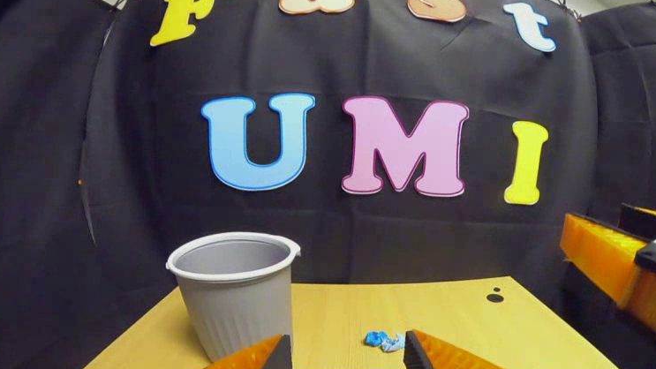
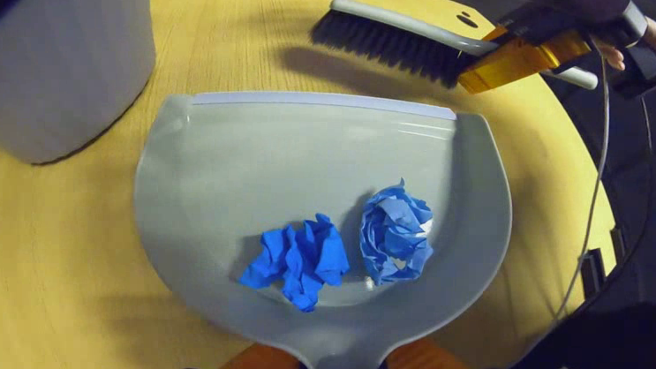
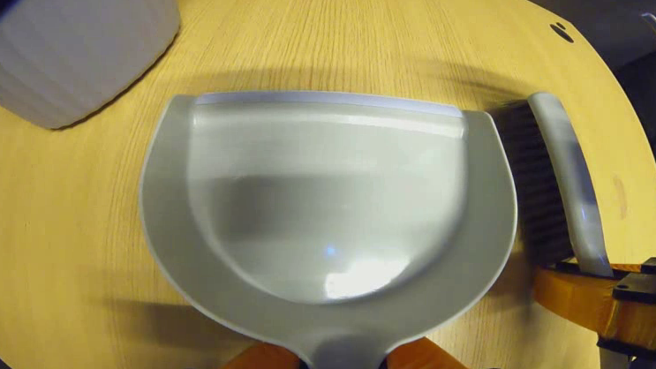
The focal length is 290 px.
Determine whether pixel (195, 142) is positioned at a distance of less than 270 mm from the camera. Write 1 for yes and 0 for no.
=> 1
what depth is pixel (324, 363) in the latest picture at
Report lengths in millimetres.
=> 90 mm
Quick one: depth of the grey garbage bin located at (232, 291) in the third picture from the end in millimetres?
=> 366 mm
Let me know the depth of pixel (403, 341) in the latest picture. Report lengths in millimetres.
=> 96 mm
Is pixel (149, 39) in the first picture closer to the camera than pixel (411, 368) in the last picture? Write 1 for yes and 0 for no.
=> 0
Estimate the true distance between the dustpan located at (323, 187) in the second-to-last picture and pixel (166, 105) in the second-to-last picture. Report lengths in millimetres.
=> 107 mm
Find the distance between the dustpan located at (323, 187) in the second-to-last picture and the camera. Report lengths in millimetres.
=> 155 mm
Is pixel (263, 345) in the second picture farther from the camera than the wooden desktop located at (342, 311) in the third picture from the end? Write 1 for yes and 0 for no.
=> 0
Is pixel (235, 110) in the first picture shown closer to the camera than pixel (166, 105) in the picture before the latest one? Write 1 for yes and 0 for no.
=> 0
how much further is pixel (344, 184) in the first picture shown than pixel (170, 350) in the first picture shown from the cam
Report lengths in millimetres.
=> 314 mm
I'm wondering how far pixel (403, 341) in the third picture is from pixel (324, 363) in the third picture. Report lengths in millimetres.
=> 34 mm
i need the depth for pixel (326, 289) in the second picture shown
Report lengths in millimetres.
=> 139 mm
